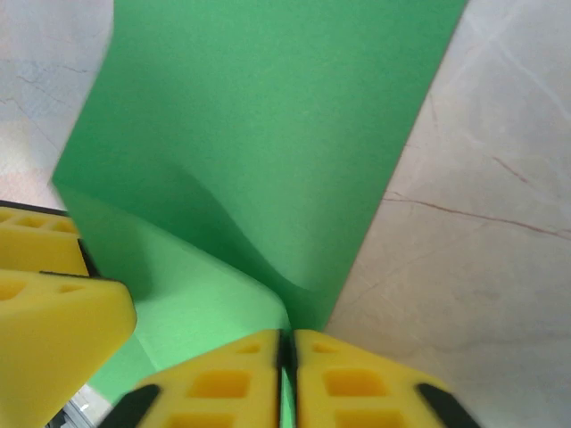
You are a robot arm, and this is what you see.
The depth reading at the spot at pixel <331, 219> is 84 mm.
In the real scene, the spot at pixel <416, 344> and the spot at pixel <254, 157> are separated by 60 mm, point to point.
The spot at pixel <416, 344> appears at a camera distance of 81 mm.
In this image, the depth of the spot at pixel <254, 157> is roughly 92 mm.
